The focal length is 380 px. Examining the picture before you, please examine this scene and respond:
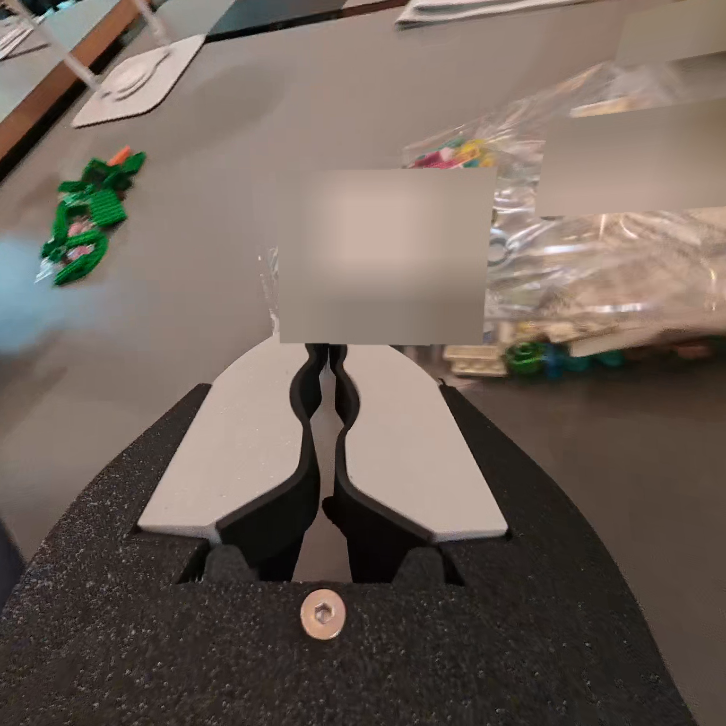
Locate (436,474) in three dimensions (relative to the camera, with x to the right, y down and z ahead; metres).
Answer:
(0.013, 0.021, 0.075)

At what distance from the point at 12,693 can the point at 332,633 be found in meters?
0.039

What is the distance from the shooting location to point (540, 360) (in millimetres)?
179

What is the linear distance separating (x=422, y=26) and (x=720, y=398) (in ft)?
1.272

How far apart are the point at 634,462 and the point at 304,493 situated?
0.502 ft

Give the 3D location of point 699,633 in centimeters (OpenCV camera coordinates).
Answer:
(11.0, 8.9, 14.2)

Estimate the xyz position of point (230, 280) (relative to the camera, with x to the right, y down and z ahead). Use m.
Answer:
(-0.107, -0.066, 0.289)

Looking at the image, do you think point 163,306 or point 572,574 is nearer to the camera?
point 572,574

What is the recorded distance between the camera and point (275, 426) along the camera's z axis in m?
0.082

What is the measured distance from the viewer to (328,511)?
0.192m

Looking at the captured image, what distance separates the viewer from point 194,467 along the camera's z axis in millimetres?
71

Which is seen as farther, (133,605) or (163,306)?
(163,306)

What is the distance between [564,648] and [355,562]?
14.3cm

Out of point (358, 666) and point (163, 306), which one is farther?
point (163, 306)

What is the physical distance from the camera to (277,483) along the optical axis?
70 millimetres

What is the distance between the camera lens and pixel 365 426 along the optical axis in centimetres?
8.4

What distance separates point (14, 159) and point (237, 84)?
494mm

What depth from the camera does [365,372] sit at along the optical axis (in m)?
0.100

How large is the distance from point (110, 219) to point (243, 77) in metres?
0.235

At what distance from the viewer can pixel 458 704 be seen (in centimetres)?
4.4

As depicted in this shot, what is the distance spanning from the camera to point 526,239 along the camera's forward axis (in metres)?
0.196
